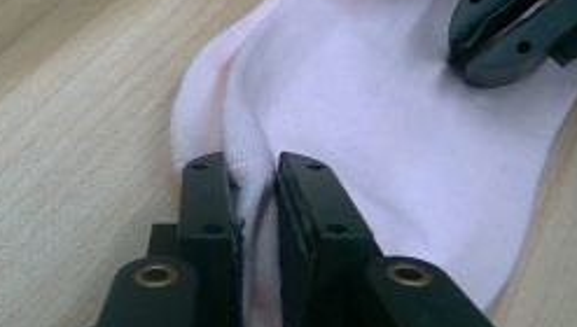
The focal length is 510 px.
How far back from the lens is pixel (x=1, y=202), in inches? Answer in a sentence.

The z-distance from the camera to pixel (x=1, y=202) is 4.0 inches.

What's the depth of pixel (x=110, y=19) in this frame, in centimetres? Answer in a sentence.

The camera sees pixel (x=110, y=19) at a depth of 13.4 centimetres.

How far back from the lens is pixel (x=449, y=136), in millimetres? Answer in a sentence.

The distance between the lens and pixel (x=449, y=136) is 134 millimetres.

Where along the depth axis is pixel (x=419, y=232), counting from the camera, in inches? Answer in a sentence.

Looking through the camera, pixel (x=419, y=232) is about 4.5 inches away.

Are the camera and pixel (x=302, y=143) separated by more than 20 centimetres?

No

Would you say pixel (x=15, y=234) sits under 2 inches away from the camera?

No

